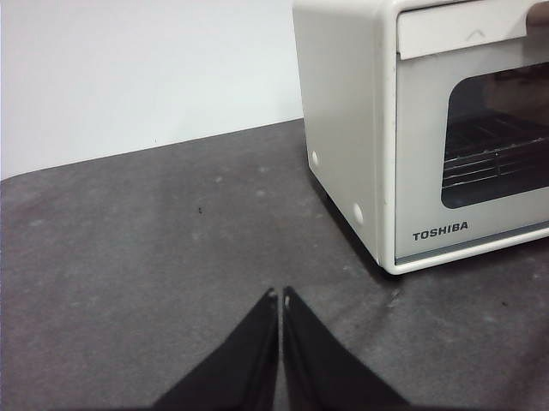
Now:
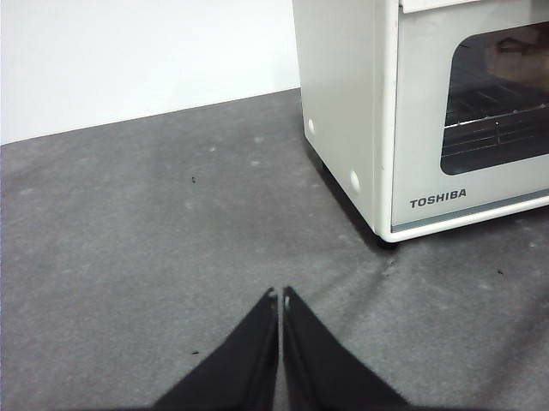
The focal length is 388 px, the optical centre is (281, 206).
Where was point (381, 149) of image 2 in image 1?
[383, 184]
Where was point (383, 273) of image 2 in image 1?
[389, 305]
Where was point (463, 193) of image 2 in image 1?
[465, 226]
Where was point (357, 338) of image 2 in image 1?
hidden
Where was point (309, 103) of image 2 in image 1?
[312, 137]
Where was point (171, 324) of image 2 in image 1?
[178, 358]
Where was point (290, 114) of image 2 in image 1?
[294, 144]
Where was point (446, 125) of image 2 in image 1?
[446, 160]
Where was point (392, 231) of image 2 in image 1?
[396, 263]
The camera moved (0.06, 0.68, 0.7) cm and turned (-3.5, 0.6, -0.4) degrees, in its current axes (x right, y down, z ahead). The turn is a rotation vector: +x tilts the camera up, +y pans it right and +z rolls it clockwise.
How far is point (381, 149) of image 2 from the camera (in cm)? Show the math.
Match in image 1: (383, 184)
Lens distortion: small
Without the rotation = (383, 184) rotated by (3.5, -0.6, 0.4) degrees = (379, 161)
Disparity in y = 161 - 149 = 12 px
Pixels from centre = 161 - 206 = -45 px
Depth = (focal length * move down - pixels from centre * move ahead) / disparity = (388 * 0.68 - (-45) * 0.7) / 12 = (263.84 - (-31.5)) / 12 = 295.34 / 12 = 24.6 cm
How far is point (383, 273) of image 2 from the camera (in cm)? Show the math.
Match in image 1: (389, 305)
Lens distortion: small
Without the rotation = (389, 305) rotated by (3.5, -0.6, 0.4) degrees = (383, 281)
Disparity in y = 281 - 273 = 8 px, too small to triangulate
Depth: about 29.1 cm
